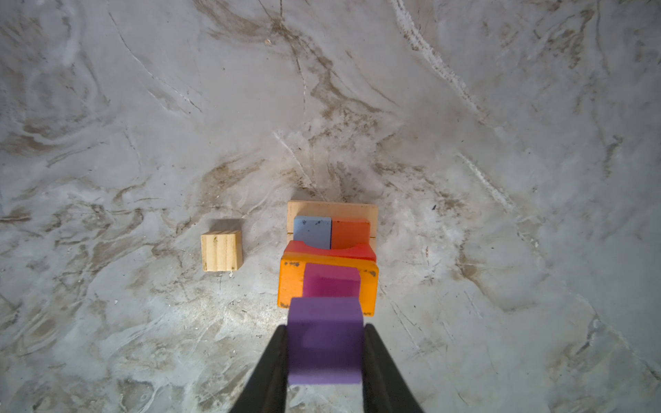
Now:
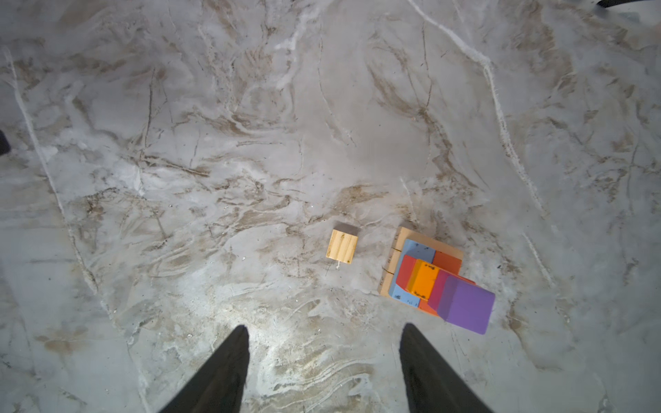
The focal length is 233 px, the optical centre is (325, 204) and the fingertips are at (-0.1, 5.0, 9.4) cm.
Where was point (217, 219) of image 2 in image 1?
[64, 266]
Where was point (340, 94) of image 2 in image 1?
[154, 42]
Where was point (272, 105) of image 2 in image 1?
[69, 93]
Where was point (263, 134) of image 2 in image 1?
[75, 138]
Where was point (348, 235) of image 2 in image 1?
[223, 235]
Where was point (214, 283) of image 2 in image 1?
[94, 339]
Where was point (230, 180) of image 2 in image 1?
[59, 214]
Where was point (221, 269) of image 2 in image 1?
[95, 322]
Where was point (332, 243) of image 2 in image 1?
[206, 252]
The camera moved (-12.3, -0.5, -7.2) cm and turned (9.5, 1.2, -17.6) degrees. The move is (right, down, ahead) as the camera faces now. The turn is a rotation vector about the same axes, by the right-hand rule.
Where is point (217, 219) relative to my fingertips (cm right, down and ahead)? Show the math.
Same point in image 1: (64, 266)
Lens distortion: small
Without the rotation = (64, 266) rotated by (-9.5, -1.2, 17.6) degrees = (32, 221)
Shift in x = 32 - 217 = -185 px
Pixels from centre = 32 - 325 = -293 px
Depth = (focal length * move right - pixels from centre * move ahead) / shift = (233 * (-12.3) - (-293) * (-7.2)) / (-185) = (-2865.9 - 2109.6) / (-185) = -4975.5 / (-185) = 26.9 cm
Right of the camera ≈ -12.5 cm
Down from the camera ≈ 1.5 cm
From the fingertips = (right, down, depth) - fingertips = (-12.5, 1.5, 26.9) - (-0.1, 5.0, 9.4) = (-12.4, -3.5, 17.5) cm
Between the fingers? no
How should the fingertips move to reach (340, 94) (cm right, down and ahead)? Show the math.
Same point in image 1: (154, 42)
Lens distortion: small
Without the rotation = (154, 42) rotated by (-9.5, -1.2, 17.6) degrees = (212, 53)
Shift in x = 212 - 340 = -128 px
Pixels from centre = 212 - 325 = -113 px
Depth = (focal length * move right - pixels from centre * move ahead) / shift = (233 * (-12.3) - (-113) * (-7.2)) / (-128) = (-2865.9 - 813.6) / (-128) = -3679.5 / (-128) = 28.7 cm
Right of the camera ≈ 1.8 cm
Down from the camera ≈ -12.8 cm
From the fingertips = (right, down, depth) - fingertips = (1.8, -12.8, 28.7) - (-0.1, 5.0, 9.4) = (1.9, -17.8, 19.3) cm
Between the fingers? no
